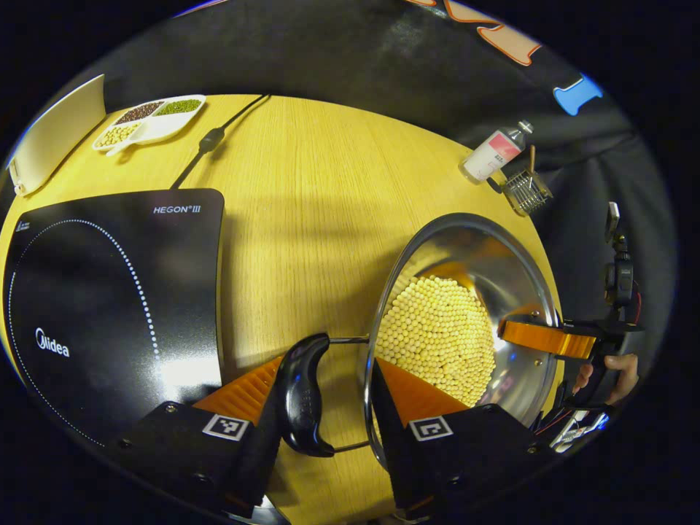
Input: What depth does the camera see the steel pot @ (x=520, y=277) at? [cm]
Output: Approximately 19.7 centimeters.
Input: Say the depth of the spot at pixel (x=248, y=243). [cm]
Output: Around 18.0 centimeters.
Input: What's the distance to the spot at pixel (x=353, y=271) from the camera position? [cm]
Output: I'd estimate 20.9 centimeters.
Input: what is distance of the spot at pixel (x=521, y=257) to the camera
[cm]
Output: It's roughly 18.7 centimeters from the lens.
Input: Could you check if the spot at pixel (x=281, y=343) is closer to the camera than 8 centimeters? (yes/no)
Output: no
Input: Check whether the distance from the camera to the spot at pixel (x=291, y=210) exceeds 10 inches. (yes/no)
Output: no
